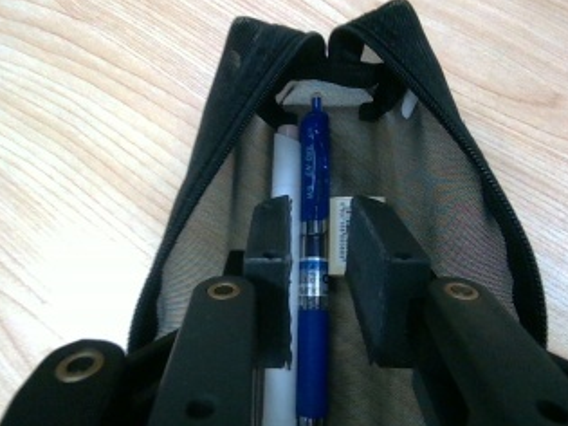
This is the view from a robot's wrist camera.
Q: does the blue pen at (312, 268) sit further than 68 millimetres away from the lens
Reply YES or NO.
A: YES
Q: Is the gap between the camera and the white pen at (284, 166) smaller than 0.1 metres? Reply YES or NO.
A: NO
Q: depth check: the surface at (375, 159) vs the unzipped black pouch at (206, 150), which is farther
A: the surface at (375, 159)
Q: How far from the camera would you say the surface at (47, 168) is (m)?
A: about 0.191 metres
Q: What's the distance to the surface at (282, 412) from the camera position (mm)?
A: about 131 millimetres
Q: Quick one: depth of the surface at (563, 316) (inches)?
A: about 6.0 inches
